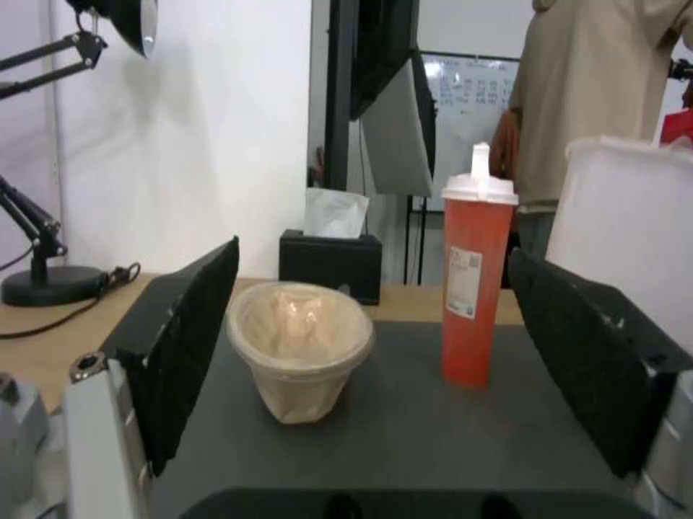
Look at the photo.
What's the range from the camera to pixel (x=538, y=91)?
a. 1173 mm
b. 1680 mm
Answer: a
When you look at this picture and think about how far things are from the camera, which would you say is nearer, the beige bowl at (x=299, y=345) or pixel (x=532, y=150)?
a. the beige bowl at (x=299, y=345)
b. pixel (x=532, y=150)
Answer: a
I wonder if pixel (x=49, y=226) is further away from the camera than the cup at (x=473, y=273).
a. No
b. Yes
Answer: b
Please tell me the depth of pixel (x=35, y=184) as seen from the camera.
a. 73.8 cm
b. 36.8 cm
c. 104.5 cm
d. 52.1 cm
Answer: a
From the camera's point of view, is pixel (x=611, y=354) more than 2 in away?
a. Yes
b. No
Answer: a
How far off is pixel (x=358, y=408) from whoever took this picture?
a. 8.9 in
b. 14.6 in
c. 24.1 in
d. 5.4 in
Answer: b
